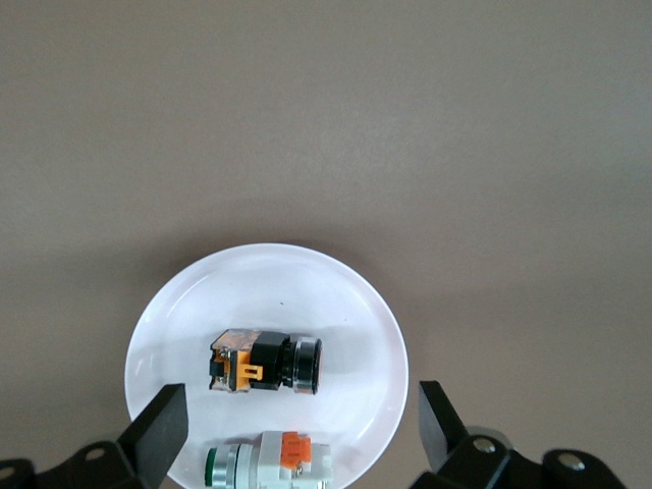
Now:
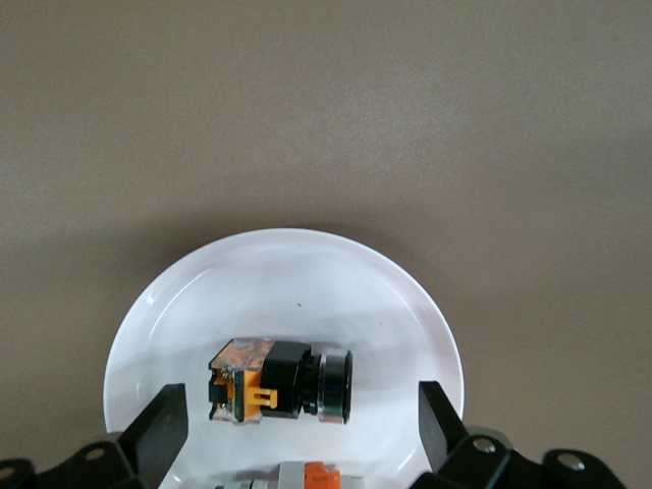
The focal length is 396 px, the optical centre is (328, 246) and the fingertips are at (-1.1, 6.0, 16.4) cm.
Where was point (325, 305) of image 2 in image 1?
[302, 304]
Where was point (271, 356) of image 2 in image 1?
[258, 341]
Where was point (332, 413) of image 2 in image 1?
[304, 385]
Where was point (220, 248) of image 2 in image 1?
[219, 258]
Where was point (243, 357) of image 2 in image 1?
[237, 341]
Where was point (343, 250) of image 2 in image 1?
[318, 261]
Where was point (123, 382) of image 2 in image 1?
[141, 360]
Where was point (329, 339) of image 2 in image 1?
[304, 331]
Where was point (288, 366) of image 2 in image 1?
[271, 349]
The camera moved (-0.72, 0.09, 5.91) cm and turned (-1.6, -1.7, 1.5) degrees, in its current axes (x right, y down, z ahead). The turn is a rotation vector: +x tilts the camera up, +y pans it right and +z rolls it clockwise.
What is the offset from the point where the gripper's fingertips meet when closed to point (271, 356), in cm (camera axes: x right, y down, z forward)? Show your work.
Match in image 1: (258, 341)
Lens distortion: small
With the camera's turn undone = (258, 341) rotated by (1.6, 1.7, -1.5) degrees = (273, 331)
Shift in y = 331 − 356 = -25 px
Pixels from centre = 331 − 246 = 85 px
Depth = (focal length × move down − pixels from centre × move ahead) / shift = (396 × 0.09 − 85 × 5.91) / (-25) = (35.64 − 502.35) / (-25) = -466.71 / (-25) = 18.7 cm
Right of the camera = (x − centre x) × depth / focal length = (271 − 328) × 18.7 / 396 = -2.7 cm
Down from the camera = (y − centre y) × depth / focal length = (356 − 246) × 18.7 / 396 = 5.2 cm
From the fingertips = (right, down, depth) − fingertips = (-2.7, 5.2, 18.7) − (-1.1, 6.0, 16.4) = (-1.6, -0.8, 2.3) cm
Would the fingertips close on that exact spot? no
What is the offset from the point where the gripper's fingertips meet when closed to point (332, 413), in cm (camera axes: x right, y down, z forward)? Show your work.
Match in image 1: (304, 385)
Lens distortion: small
With the camera's turn undone = (304, 385) rotated by (1.6, 1.7, -1.5) degrees = (319, 373)
Shift in y = 373 − 413 = -40 px
Pixels from centre = 373 − 246 = 127 px
Depth = (focal length × move down − pixels from centre × move ahead) / shift = (396 × 0.09 − 127 × 5.91) / (-40) = (35.64 − 750.57) / (-40) = -714.93 / (-40) = 17.9 cm
Right of the camera = (x − centre x) × depth / focal length = (332 − 328) × 17.9 / 396 = 0.2 cm
Down from the camera = (y − centre y) × depth / focal length = (413 − 246) × 17.9 / 396 = 7.5 cm
From the fingertips = (right, down, depth) − fingertips = (0.2, 7.5, 17.9) − (-1.1, 6.0, 16.4) = (1.3, 1.5, 1.5) cm
Would the fingertips close on that exact spot? no
